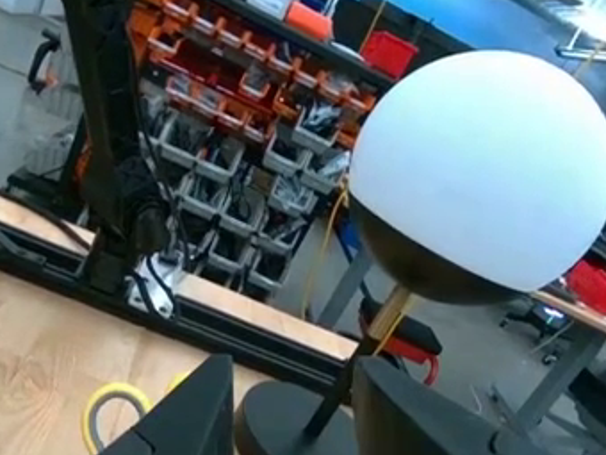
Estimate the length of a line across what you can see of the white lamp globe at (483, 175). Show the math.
Physical span ≈ 18.3 cm
Edges: (483, 52), (483, 302)
Span in pixels = 302 - 52 = 250 px
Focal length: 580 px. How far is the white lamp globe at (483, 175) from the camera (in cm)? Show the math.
Depth = focal length * physical span / span in pixels = 580 * 18.3 / 250 = 42.5 cm
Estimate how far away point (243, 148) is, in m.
2.191
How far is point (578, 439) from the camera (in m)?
2.918
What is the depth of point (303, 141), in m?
2.138
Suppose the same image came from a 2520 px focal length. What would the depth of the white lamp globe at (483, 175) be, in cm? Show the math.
Depth = focal length * physical span / span in pixels = 2520 * 18.3 / 250 = 184.5 cm
